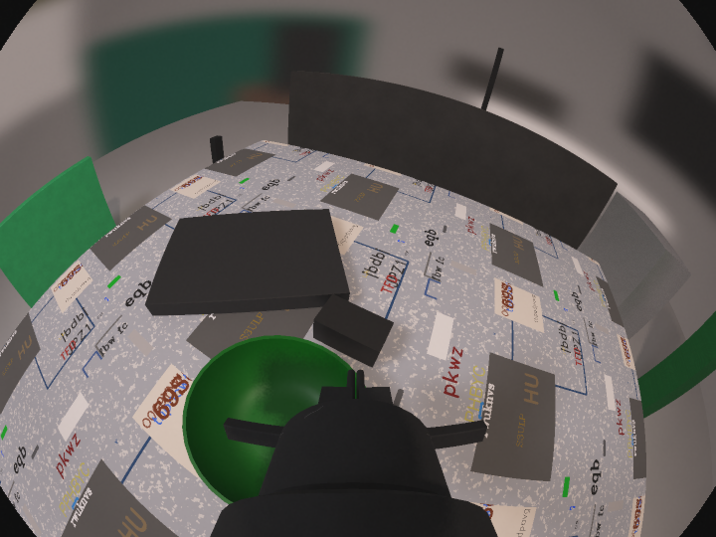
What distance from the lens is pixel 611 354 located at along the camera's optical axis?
0.260 m

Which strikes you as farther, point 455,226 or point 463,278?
point 455,226

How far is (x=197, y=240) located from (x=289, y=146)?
40.2cm

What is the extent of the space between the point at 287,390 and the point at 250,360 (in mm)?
40

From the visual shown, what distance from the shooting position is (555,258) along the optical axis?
41.5cm

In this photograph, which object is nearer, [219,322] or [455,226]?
[219,322]

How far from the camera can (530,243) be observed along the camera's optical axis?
0.433 m

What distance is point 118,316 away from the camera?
0.206 meters

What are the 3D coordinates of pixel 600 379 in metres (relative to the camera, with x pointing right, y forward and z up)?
(0.341, 0.229, -0.156)

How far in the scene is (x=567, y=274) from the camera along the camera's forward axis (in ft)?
1.256

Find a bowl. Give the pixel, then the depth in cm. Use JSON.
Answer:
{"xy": [255, 395], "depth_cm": 18.8}

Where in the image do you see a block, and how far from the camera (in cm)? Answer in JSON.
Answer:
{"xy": [351, 329], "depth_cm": 21.7}

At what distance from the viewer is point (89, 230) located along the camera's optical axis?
1.020 m

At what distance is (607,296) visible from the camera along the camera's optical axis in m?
0.360

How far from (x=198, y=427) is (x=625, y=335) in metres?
0.634

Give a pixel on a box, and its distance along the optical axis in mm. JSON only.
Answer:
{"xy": [249, 264], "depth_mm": 267}

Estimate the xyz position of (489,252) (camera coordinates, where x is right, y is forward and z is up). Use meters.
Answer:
(0.213, 0.385, 0.027)

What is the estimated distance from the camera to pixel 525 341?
0.878 feet

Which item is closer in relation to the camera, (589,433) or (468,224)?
(589,433)

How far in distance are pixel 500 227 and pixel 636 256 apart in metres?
1.653
